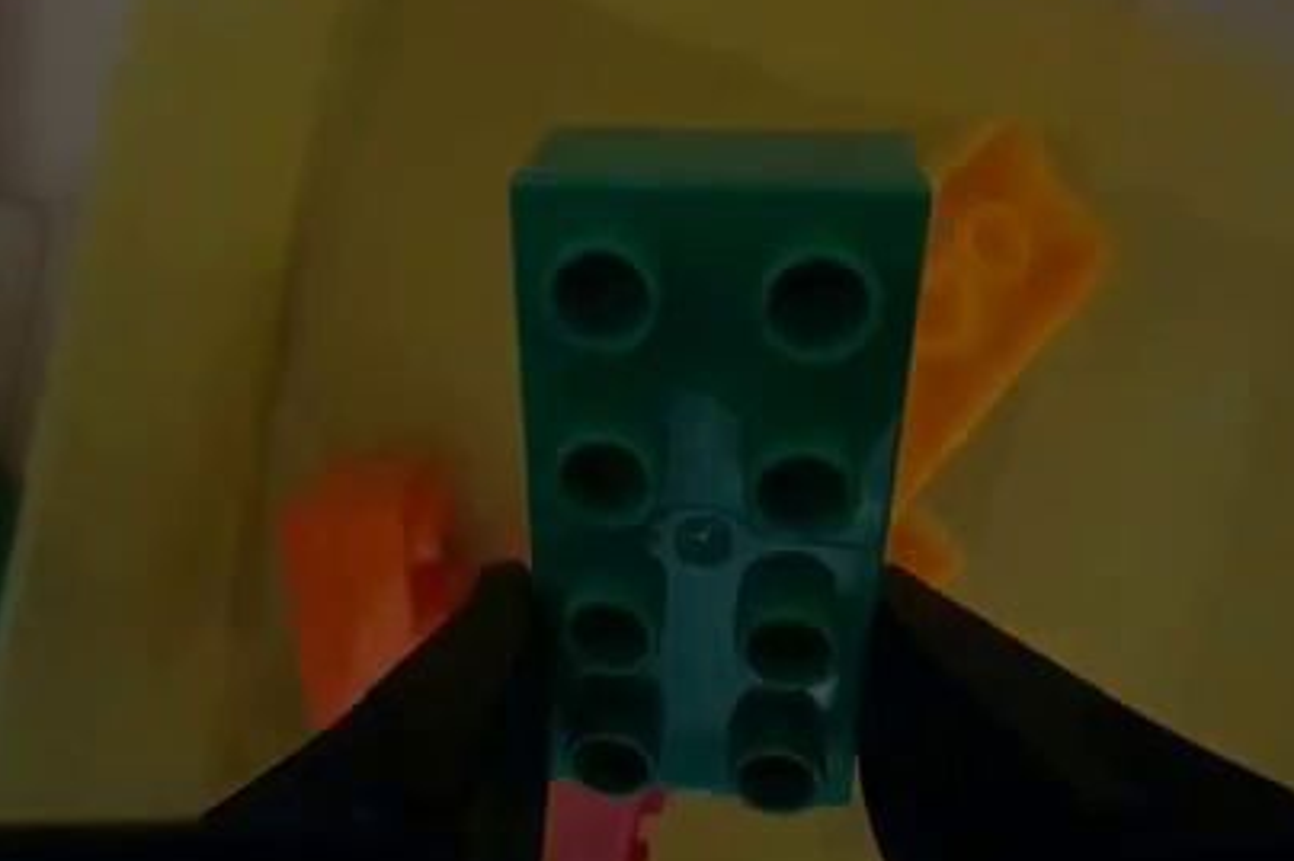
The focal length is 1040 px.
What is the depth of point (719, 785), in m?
0.103
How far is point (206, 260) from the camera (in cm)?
17.1
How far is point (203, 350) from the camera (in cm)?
17.3
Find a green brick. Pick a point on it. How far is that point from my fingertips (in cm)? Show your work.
Where the fingertips would meet: at (711, 625), depth ≈ 11.0 cm
Green brick: at (719, 244), depth ≈ 7.8 cm
Forward = object depth - fingertip depth = 7.8 - 11.0 = -3.2 cm
Right of the fingertips ≈ -0.2 cm
Down from the fingertips ≈ -3.4 cm
Straight-line distance = sqrt(forward^2 + right^2 + down^2) = sqrt((-3.2)^2 + (-0.2)^2 + (-3.4)^2) = 4.7 cm
